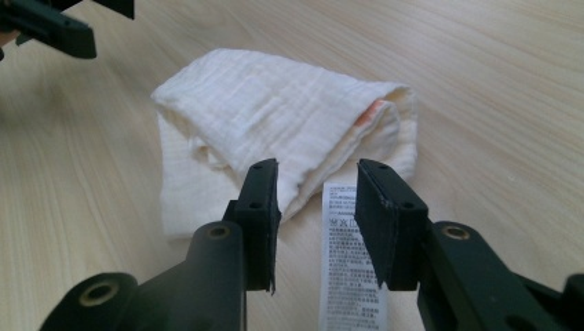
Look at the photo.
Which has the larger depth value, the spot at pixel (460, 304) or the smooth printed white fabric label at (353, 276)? smooth printed white fabric label at (353, 276)
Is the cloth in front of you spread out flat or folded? The cloth is loosely folded over.
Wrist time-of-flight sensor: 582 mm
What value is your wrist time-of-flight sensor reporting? It is reporting 582 mm.
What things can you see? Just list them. White cloth, printed white label, black gripper jaws, part of another black device, wood-grain surface
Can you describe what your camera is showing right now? A black two-jaw gripper is held over a light wood-grain surface where a white cloth lies with a long printed white label in front of it, and part of another black device shows in the top left corner.
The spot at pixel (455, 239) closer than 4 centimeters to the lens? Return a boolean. false
